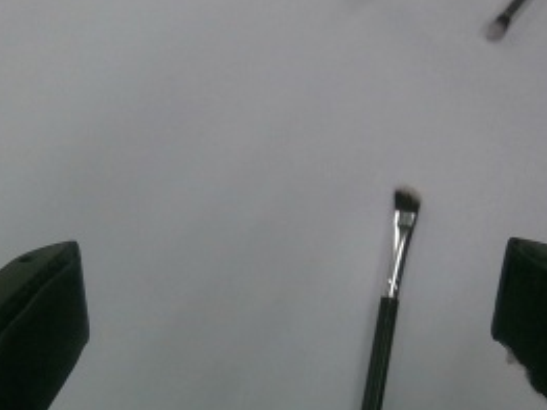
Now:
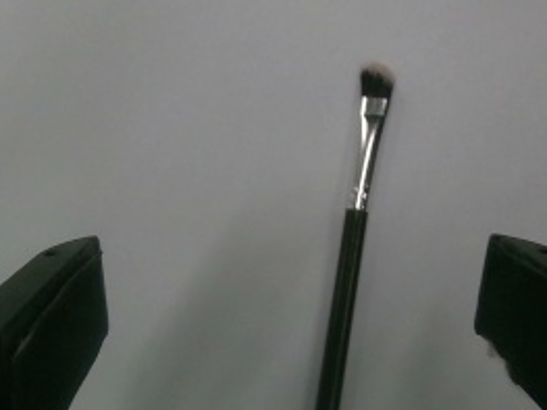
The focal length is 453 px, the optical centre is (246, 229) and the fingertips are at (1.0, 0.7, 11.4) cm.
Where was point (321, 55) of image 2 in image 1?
[363, 177]
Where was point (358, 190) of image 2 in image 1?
[391, 282]
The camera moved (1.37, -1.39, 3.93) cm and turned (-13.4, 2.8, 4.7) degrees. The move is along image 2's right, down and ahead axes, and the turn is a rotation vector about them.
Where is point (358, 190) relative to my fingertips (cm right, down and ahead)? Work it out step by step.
Same point in image 1: (391, 282)
Lens distortion: small
With the camera's turn undone = (391, 282) rotated by (13.4, -2.8, -4.7) degrees = (367, 165)
Parallax in y = 165 - 190 = -25 px
Pixels from centre = 165 - 229 = -64 px
Depth = (focal length * move down - pixels from centre * move ahead) / parallax = (453 * (-1.39) - (-64) * 3.93) / (-25) = (-629.67 - (-251.52)) / (-25) = -378.15 / (-25) = 15.1 cm
Right of the camera = (x - centre x) * depth / focal length = (358 - 246) * 15.1 / 453 = 3.7 cm
Down from the camera = (y - centre y) * depth / focal length = (190 - 229) * 15.1 / 453 = -1.3 cm
From the fingertips = (right, down, depth) - fingertips = (3.7, -1.3, 15.1) - (1.0, 0.7, 11.4) = (2.7, -2.0, 3.7) cm
Between the fingers? no
